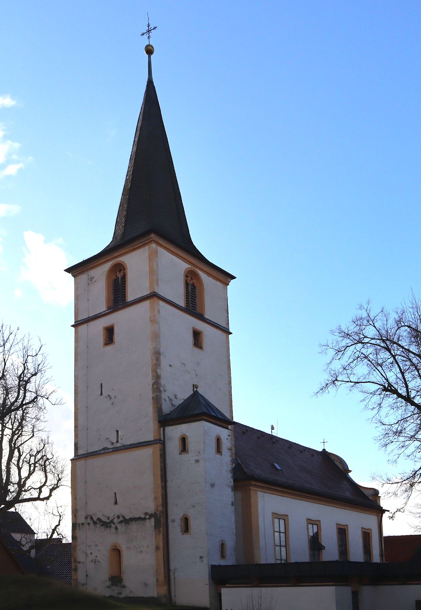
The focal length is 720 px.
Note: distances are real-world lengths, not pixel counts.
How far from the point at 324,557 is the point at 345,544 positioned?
333 centimetres

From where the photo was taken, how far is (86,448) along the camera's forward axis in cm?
2895

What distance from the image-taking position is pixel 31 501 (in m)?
27.4

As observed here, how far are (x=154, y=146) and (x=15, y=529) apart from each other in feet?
102

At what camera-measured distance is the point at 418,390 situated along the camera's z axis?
20281 mm

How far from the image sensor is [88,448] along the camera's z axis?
28.9 meters

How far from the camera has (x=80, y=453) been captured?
95.4 ft

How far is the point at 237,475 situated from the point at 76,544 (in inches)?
268

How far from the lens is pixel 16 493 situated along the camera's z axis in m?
26.8

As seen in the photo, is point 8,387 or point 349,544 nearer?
point 8,387

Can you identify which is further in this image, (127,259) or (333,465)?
(333,465)

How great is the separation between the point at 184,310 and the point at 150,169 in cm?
783

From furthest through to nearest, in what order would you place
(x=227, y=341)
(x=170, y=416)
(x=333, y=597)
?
(x=227, y=341) → (x=170, y=416) → (x=333, y=597)

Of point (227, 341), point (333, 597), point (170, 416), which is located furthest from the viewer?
point (227, 341)

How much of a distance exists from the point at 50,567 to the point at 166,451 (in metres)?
23.7

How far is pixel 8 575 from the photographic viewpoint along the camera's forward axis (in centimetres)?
2459

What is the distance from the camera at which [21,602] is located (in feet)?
71.7

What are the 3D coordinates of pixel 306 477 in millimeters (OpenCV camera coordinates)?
(4794, 8644, 35938)

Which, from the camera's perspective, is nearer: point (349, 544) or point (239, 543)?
point (239, 543)

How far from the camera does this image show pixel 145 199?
32.8 m

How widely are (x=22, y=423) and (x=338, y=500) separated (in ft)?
55.6

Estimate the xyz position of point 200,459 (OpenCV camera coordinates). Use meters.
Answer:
(-0.38, 5.53, 25.77)

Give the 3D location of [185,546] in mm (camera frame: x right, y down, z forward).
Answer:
(-880, 8384, 24953)
